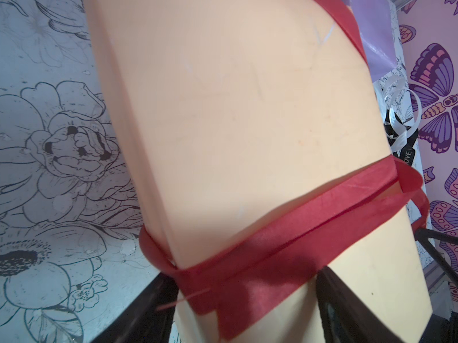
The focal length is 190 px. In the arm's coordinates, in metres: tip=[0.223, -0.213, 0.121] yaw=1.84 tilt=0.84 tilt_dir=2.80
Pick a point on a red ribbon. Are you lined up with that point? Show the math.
Red ribbon: pixel (243, 281)
Spot straight below the gripper: (248, 276)
Error right in the image ≈ -0.015 m
Error up in the image ≈ 0.006 m (as if seen from straight overhead; perspective puts the point's pixel below the landing spot)
Image right, in the arm's axes = (cos(yaw), sin(yaw)) = (cos(1.84), sin(1.84)) = (-0.266, 0.964)
Image up, in the arm's axes = (-sin(yaw), cos(yaw)) = (-0.964, -0.266)
Move = error right × image right + error up × image up = -0.015 × (-0.266, 0.964) + 0.006 × (-0.964, -0.266) = (-0.002, -0.016) m
New position = tip + move = (0.223, -0.213) + (-0.002, -0.016) = (0.221, -0.229) m
Distance to move = √((-0.002)² + (-0.016)²) = 0.016 m
Lined up (within 0.02 m)? 0.016 < 0.02, so yes
